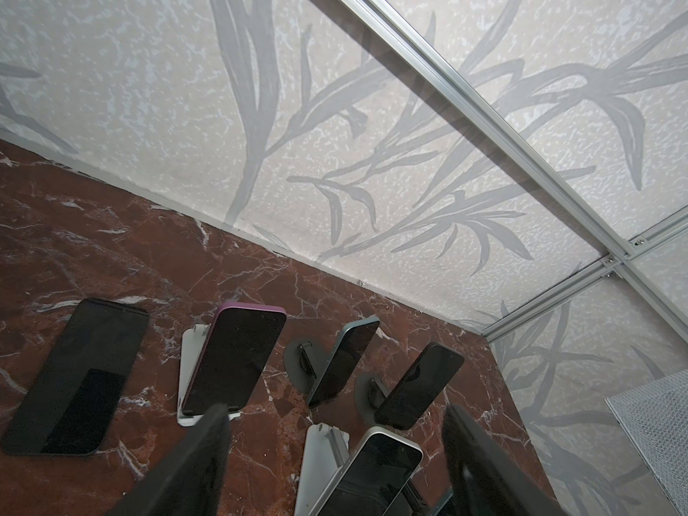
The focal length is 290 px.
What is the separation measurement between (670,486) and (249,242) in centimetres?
82.5

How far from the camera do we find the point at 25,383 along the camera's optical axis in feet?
0.865

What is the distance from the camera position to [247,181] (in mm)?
506

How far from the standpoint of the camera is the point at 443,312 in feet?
2.750

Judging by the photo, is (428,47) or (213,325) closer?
(213,325)

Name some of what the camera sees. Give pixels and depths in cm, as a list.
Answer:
- black phone (77, 379): 28.1 cm

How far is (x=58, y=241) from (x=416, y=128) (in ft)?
1.712

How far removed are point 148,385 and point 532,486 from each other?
1.235ft

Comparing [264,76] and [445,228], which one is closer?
[264,76]

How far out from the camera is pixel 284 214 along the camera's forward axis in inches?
22.05

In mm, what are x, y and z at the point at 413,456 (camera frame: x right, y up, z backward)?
(72, -193, -304)

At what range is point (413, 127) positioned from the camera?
18.69 inches

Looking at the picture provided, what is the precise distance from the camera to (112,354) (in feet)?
1.019

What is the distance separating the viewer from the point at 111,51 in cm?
36.4

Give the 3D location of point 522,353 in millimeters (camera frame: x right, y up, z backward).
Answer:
(503, -252, -830)

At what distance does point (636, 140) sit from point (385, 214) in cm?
45.5

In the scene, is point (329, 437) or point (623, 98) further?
point (623, 98)

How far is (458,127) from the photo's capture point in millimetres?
482
